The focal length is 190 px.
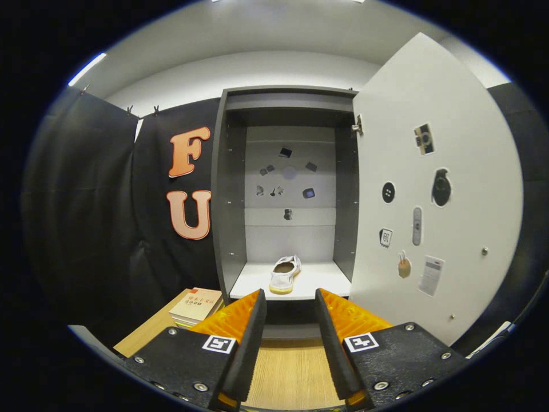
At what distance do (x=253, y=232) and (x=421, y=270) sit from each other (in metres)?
0.592

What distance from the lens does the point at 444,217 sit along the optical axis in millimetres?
142

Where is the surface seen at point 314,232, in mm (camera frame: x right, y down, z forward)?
(149, 112, 687)

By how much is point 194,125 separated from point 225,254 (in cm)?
89.8

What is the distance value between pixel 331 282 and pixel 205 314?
47.5 centimetres

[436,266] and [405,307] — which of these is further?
[405,307]

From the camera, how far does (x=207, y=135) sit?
910mm

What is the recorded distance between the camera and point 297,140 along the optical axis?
69.4cm

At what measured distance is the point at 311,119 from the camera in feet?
1.820

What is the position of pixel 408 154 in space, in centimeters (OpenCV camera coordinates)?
(18.7, -8.8, 20.8)

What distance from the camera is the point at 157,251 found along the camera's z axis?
3.027 ft

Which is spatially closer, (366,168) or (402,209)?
(402,209)

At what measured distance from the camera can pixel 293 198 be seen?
69.8cm

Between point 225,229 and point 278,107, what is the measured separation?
385 mm

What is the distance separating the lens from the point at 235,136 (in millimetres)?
527

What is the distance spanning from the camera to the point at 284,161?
0.702 meters

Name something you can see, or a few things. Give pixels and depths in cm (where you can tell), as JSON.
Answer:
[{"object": "white shoe", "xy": [285, 273], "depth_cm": 46.5}, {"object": "wooden tabletop", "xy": [292, 375]}, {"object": "grey shoe cabinet", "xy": [229, 189], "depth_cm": 50.6}]

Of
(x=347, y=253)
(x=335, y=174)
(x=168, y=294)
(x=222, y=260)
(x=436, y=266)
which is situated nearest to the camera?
(x=436, y=266)
